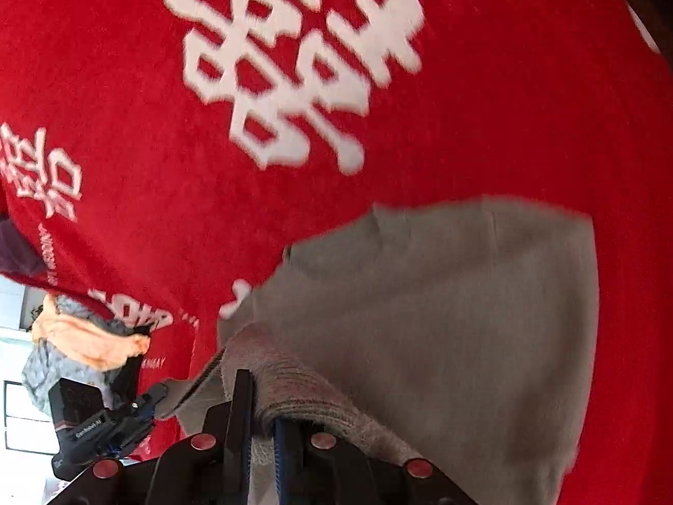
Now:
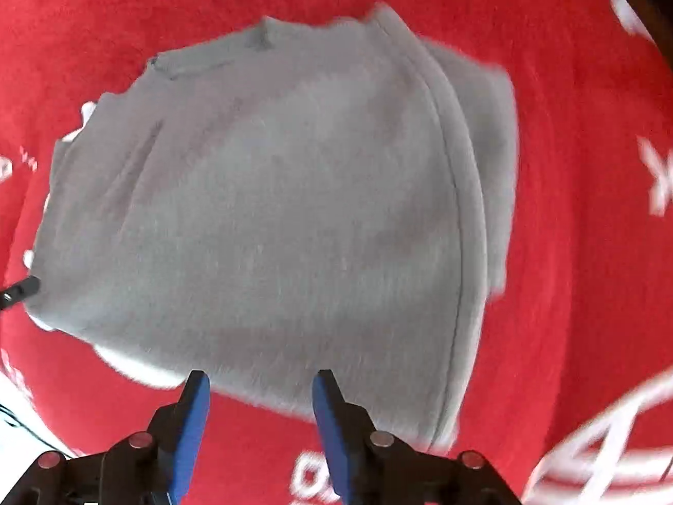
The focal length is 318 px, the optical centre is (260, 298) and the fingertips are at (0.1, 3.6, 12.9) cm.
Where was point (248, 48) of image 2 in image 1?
[367, 239]
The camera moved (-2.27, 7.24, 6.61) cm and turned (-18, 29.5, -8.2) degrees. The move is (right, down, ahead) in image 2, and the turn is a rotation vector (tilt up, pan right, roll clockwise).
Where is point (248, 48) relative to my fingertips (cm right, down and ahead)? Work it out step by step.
Same point in image 1: (367, 239)
Lens distortion: too large to triangulate
Depth by eye ≈ 20.9 cm
Right of the camera ≈ -1.0 cm
Down from the camera ≈ -21.4 cm
Offset = (right, down, depth) - fingertips = (-1.0, -21.4, 20.9) - (0.1, 3.6, 12.9) = (-1.1, -25.0, 8.0) cm
Would closing now pinch that exact spot? no
